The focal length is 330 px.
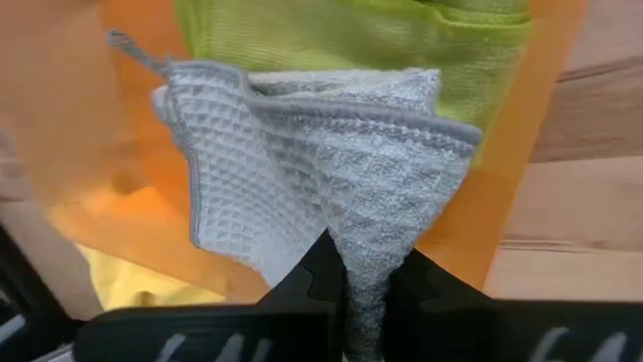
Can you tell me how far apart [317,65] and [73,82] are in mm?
210

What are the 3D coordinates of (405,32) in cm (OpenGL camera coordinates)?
(3.0, 5.5, -12.0)

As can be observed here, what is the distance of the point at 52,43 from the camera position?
0.23 meters

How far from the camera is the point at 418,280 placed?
67 mm

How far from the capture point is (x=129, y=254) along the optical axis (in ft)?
0.72

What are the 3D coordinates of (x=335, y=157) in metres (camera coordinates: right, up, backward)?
(0.002, 0.006, -0.078)

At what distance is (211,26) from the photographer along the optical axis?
0.15 metres

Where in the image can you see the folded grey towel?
[332,172]

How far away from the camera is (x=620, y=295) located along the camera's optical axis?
0.17 metres

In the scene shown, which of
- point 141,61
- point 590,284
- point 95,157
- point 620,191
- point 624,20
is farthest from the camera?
point 95,157

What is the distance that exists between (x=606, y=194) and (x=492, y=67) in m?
0.09

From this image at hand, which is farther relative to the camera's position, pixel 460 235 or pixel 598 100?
pixel 460 235

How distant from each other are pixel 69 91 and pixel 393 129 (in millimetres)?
277

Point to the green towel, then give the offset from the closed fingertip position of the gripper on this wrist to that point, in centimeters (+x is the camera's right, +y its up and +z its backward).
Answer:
(351,36), offset (0.0, 7.7, -2.1)

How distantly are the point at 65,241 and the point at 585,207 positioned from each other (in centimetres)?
46.5

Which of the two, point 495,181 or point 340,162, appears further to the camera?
point 495,181

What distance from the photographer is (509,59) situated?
0.384 feet

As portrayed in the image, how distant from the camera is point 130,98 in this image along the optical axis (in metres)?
0.23

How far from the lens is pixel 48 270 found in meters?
0.41
